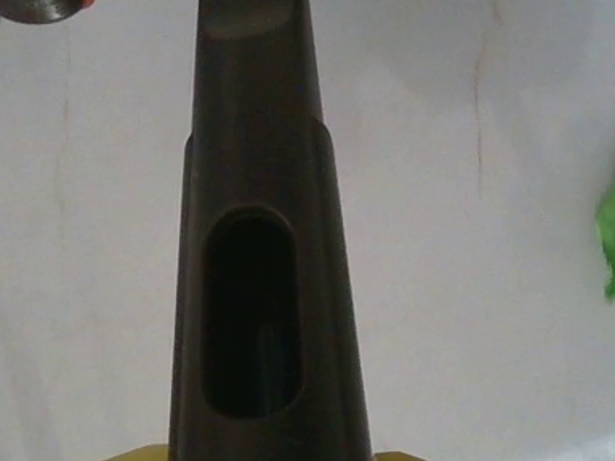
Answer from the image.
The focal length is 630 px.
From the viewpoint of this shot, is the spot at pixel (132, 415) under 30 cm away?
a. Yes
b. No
b. No
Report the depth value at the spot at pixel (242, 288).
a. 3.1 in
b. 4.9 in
a. 3.1 in
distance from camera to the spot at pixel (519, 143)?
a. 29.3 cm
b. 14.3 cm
a. 29.3 cm
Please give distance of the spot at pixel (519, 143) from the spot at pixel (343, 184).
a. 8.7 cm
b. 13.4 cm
a. 8.7 cm
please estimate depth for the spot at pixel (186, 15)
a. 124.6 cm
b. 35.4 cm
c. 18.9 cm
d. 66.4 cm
b. 35.4 cm
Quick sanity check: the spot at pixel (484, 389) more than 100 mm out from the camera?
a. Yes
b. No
a. Yes
